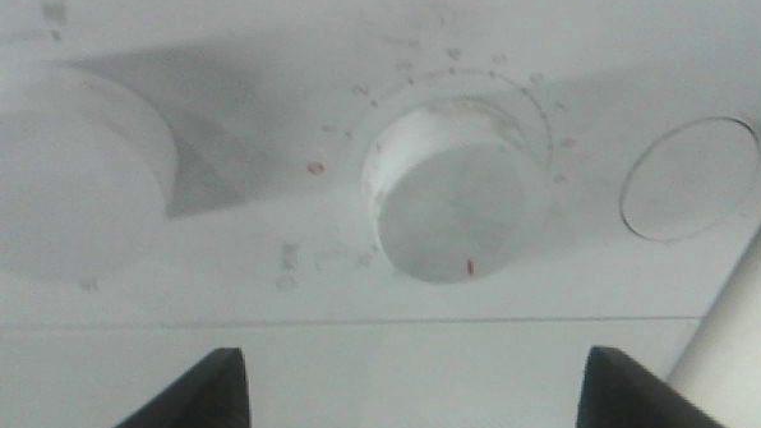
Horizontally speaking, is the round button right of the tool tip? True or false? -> true
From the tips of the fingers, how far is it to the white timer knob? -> 3.8 cm
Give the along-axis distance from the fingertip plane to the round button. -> 4.7 cm
